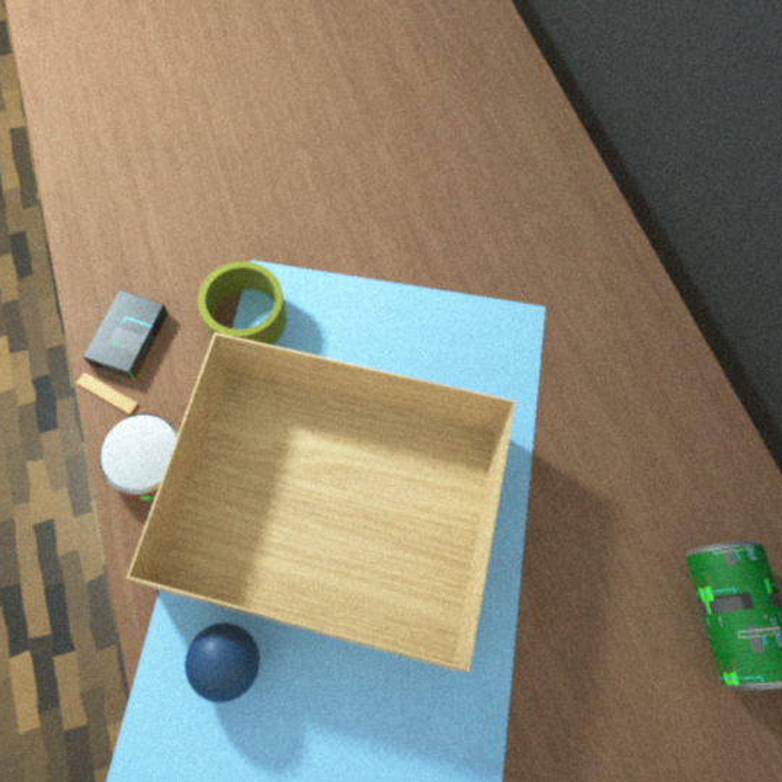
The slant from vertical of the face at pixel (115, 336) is 90°.
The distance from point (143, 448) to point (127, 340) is 0.13m.
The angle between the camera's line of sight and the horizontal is 68°.
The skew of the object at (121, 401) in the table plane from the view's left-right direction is 29°.
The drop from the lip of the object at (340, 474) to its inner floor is 0.09m.
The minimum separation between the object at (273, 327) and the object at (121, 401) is 0.11m.
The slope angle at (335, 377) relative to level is 90°.
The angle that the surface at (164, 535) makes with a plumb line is 1°.
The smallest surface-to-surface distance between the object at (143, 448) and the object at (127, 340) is 0.05m.
